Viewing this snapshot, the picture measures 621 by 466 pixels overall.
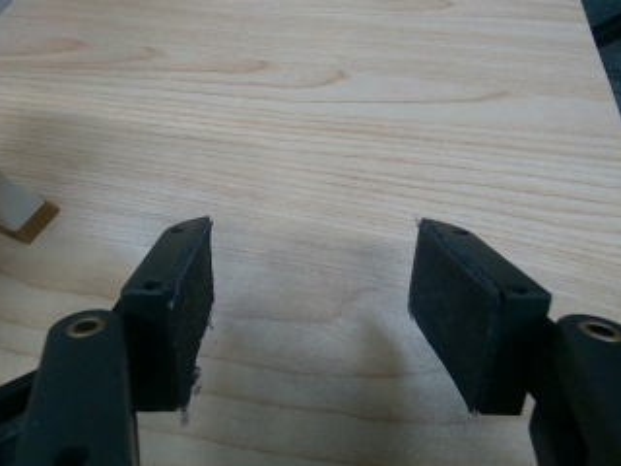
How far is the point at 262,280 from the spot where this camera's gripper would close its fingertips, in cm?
2.0

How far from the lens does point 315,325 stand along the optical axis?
4.72 inches

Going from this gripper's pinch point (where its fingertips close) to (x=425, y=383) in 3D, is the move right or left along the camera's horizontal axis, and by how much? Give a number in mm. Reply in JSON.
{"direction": "right", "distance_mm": 32}

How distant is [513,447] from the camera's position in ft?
0.353

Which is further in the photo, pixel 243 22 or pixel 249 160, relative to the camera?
pixel 243 22

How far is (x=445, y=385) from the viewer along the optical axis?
0.114 meters

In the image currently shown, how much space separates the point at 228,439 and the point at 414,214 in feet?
0.291

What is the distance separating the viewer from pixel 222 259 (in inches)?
5.05

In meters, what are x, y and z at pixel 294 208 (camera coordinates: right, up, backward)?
(-0.006, 0.008, -0.141)

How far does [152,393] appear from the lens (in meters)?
0.070

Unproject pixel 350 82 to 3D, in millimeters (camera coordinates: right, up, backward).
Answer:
(16, 62, -176)

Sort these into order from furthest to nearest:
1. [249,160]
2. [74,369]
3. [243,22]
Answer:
[243,22], [249,160], [74,369]

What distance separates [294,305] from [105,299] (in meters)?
0.055

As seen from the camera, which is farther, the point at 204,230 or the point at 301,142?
the point at 301,142

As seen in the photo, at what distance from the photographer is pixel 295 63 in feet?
0.591

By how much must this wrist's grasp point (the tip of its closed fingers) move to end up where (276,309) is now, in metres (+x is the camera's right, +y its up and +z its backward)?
(-0.008, -0.016, -0.008)

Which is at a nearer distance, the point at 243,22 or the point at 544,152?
the point at 544,152

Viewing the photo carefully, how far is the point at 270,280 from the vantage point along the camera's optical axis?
126mm

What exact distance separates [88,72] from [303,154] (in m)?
0.100

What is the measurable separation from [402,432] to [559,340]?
53 millimetres

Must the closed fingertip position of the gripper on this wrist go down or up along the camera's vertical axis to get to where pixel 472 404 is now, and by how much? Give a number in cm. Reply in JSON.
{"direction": "down", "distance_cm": 2.4}

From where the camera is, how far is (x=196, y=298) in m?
0.082

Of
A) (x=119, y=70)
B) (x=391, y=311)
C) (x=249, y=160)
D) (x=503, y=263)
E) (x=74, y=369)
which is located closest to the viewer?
(x=74, y=369)

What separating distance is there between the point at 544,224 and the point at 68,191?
15.9 cm

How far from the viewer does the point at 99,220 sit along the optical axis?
0.132 m

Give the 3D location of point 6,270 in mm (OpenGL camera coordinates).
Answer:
(-93, -12, -120)

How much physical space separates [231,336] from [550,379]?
7.5 cm
